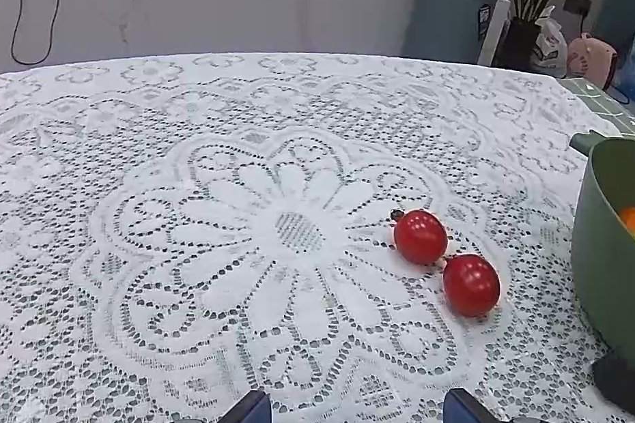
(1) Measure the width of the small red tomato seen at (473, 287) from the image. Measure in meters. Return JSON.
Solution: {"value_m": 0.030}
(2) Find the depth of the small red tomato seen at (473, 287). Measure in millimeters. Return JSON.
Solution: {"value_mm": 264}
